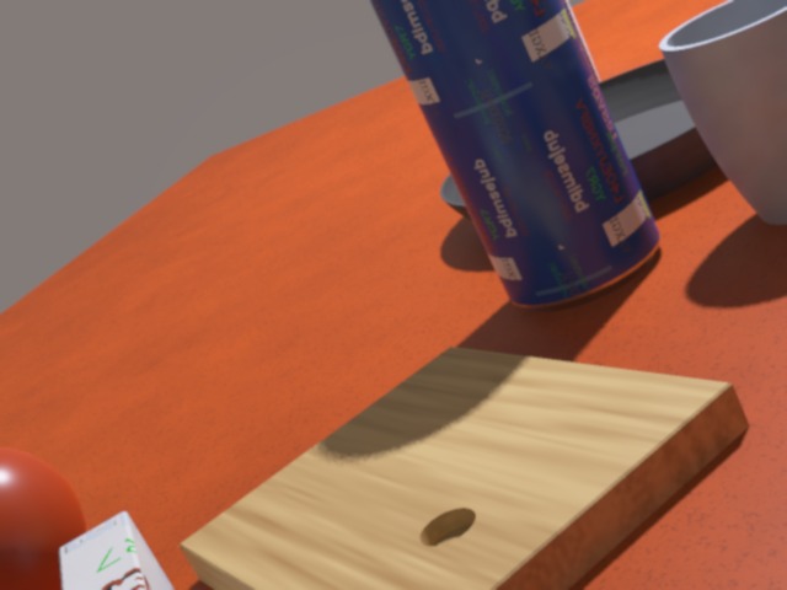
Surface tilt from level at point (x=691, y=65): 89°
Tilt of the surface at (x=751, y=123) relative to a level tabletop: 84°
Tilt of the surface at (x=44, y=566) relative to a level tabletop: 76°
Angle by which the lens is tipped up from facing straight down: 73°
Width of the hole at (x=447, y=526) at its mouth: 0.013 m
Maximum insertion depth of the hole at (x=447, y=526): 0.005 m
